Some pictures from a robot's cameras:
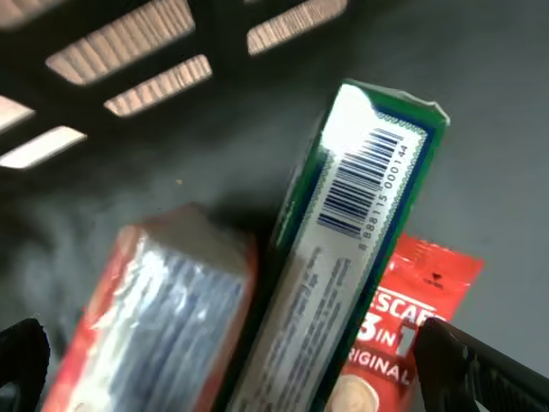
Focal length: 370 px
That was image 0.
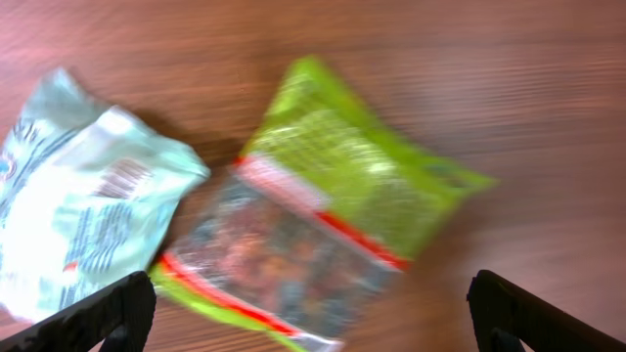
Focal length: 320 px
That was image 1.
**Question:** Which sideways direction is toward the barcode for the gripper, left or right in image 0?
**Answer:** right

